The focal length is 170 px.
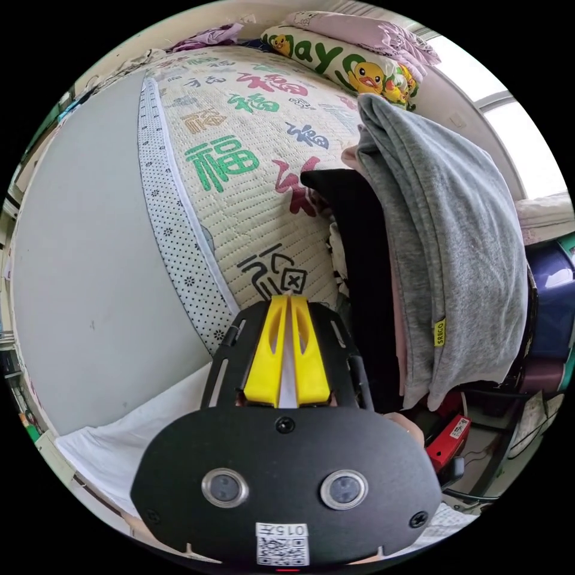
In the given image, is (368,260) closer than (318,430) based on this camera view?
No

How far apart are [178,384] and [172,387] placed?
0.010 m

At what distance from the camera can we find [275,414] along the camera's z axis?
4.9 cm

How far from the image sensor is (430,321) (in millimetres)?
165

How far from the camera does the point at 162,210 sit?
181 millimetres

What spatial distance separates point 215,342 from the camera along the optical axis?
18.9 centimetres

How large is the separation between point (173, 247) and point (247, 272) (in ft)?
0.355

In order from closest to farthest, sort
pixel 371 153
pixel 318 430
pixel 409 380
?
pixel 318 430
pixel 371 153
pixel 409 380

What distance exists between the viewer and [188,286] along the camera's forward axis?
0.629 ft

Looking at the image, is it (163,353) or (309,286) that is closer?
(163,353)

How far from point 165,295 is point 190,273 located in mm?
44

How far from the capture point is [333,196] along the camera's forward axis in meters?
0.216

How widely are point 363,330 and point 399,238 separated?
15.5cm

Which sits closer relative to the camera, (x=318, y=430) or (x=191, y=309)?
(x=318, y=430)

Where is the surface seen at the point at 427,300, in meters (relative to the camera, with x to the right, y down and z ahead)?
(0.164, 0.007, 0.161)

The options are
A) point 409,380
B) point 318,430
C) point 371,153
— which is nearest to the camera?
point 318,430

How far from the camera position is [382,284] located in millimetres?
220

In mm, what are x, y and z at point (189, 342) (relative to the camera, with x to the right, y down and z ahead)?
(-122, 59, 180)

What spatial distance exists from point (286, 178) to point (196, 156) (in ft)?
0.549

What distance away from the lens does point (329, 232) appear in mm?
280

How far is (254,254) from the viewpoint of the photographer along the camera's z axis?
23.4cm

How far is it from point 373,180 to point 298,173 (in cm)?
16.0

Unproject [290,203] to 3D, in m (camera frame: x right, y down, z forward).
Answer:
(0.001, -0.151, 0.258)
